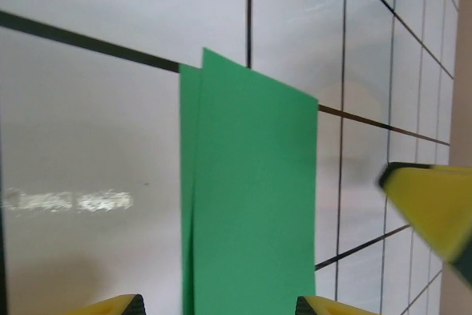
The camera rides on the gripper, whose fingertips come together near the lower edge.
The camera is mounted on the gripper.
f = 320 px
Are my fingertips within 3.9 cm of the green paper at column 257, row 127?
No.

